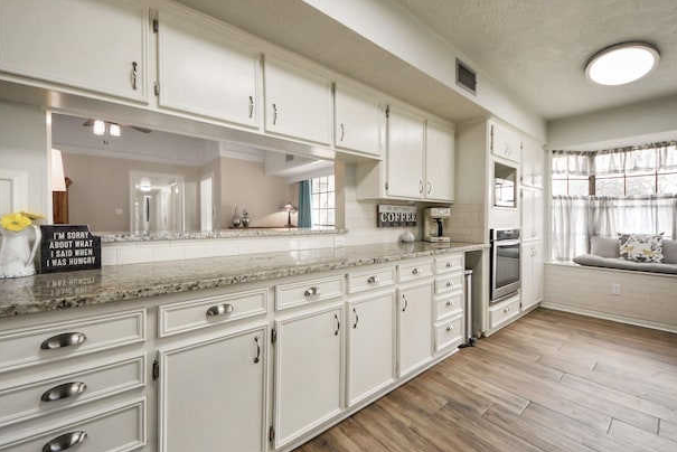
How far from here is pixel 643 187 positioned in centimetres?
370

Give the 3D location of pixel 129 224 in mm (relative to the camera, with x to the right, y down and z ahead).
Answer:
(-3917, -29, 5463)

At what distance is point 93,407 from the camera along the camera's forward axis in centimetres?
91

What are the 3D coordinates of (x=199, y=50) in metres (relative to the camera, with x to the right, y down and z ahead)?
(-0.68, -0.86, 1.44)

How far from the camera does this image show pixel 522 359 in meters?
2.45

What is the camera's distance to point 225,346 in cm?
118

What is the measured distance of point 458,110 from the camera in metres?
2.66

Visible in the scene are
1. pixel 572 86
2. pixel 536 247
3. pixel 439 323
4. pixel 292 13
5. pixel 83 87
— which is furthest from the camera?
pixel 536 247

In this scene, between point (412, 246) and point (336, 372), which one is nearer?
point (336, 372)

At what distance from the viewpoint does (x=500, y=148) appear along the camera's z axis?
3.02 m

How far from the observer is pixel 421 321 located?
2142 millimetres

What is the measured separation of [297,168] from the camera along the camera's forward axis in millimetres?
5790

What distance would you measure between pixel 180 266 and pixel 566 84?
12.1 feet

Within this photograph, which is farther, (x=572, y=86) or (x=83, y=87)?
(x=572, y=86)

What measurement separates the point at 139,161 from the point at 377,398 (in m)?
5.87

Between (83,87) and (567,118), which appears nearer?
(83,87)

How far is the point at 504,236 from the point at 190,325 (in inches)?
118

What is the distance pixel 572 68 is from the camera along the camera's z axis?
2590mm

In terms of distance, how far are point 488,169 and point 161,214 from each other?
19.9 feet

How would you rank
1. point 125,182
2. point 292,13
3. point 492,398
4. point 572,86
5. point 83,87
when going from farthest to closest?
point 125,182
point 572,86
point 492,398
point 292,13
point 83,87

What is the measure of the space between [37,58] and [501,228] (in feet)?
11.4

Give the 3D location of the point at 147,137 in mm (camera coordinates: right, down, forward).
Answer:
(-3610, -1674, 5516)

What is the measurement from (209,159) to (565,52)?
5.97 metres
